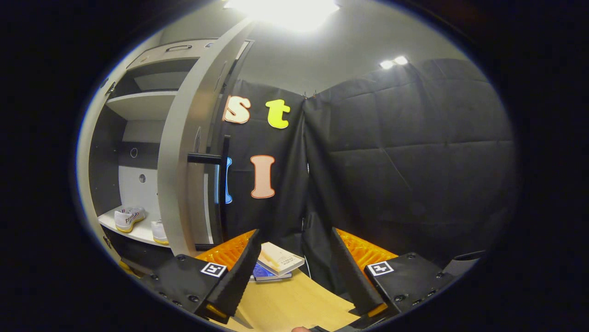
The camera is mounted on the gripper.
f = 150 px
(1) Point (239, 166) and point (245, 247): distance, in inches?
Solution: Roughly 33.2 inches.
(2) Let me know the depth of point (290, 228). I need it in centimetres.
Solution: Roughly 100.8 centimetres.
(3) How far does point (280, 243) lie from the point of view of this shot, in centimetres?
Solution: Roughly 97.0 centimetres from the viewpoint.
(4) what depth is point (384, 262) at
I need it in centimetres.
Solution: I'd estimate 6.2 centimetres.
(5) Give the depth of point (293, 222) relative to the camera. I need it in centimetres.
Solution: Its depth is about 101.7 centimetres.
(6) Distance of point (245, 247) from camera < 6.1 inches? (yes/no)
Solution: yes
